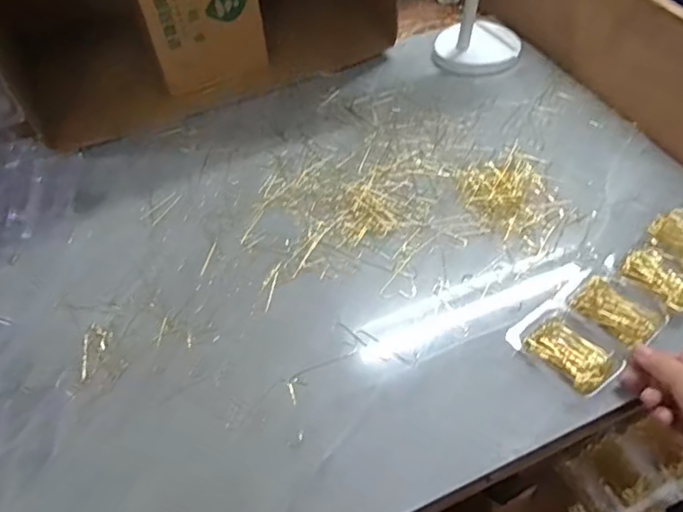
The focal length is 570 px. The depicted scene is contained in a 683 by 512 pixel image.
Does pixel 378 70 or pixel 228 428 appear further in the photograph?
pixel 378 70

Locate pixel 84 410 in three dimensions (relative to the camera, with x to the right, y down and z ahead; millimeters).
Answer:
(-224, 135, 496)

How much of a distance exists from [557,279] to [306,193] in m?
0.29

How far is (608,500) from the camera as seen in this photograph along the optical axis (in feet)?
2.01

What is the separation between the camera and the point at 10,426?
49.1cm

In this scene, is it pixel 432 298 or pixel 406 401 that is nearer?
pixel 406 401

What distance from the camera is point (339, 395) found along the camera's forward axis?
19.70 inches

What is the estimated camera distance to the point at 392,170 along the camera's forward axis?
687 mm

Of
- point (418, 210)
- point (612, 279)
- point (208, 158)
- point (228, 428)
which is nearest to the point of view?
point (228, 428)

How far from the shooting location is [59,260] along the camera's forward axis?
1.995ft

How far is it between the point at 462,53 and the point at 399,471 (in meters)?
0.61

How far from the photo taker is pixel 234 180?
683mm

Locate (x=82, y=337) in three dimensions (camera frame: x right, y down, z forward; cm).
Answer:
(-24.8, 7.8, 54.4)

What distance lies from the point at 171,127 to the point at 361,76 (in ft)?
0.90

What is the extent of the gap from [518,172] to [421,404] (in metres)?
0.31

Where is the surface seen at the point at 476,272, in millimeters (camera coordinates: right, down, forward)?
(140, 17, 587)

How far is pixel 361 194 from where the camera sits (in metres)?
0.66

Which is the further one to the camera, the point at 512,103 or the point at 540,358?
the point at 512,103

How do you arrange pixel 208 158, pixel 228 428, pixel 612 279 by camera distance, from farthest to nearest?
pixel 208 158 → pixel 612 279 → pixel 228 428

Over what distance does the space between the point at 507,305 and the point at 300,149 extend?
1.062 feet

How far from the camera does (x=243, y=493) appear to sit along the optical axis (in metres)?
0.45

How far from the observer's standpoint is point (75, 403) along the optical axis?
500mm

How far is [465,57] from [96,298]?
59.6cm
